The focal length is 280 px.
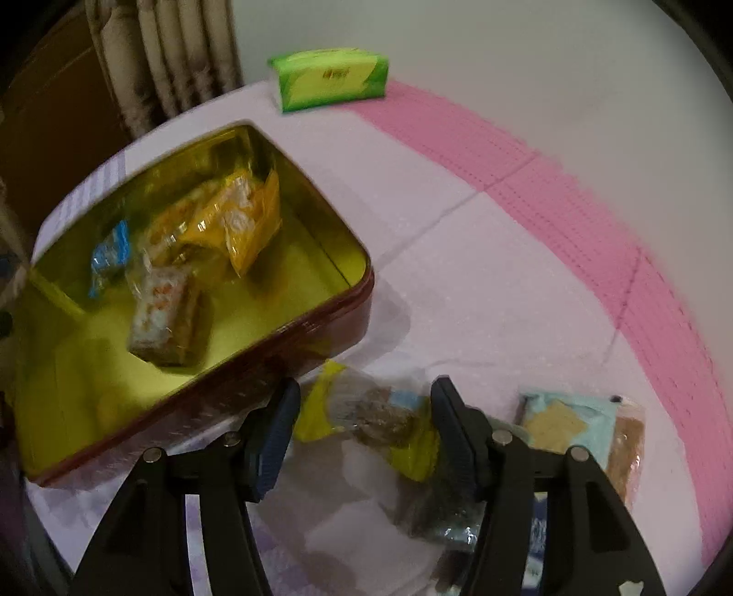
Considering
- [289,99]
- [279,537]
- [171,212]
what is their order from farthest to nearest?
[289,99]
[171,212]
[279,537]

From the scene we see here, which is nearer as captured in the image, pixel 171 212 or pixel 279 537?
pixel 279 537

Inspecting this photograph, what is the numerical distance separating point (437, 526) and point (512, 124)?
0.38m

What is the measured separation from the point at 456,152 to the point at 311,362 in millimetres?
237

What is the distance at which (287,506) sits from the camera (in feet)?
0.35

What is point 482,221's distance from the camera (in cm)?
19.2

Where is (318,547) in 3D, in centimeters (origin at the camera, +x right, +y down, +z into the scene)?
(-2.2, 11.3, 9.8)

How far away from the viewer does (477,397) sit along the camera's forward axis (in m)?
0.14

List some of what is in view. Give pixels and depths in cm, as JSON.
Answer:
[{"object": "green tissue box", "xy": [330, 78], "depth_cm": 25.0}, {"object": "yellow-ended brown snack", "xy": [376, 417], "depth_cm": 11.8}, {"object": "dark packet", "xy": [435, 518], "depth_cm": 9.7}, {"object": "light blue cracker packet", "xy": [564, 422], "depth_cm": 11.5}]

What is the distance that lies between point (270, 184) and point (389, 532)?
207 millimetres

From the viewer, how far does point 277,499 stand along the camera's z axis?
10.9cm

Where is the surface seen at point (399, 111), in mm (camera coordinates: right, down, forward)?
(42, -236, 273)

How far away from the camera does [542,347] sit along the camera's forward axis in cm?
14.9

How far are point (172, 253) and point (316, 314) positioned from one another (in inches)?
5.32

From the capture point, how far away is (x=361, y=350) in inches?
5.72

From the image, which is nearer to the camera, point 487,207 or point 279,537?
point 279,537

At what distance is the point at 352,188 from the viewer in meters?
0.20

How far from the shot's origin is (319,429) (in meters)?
0.12
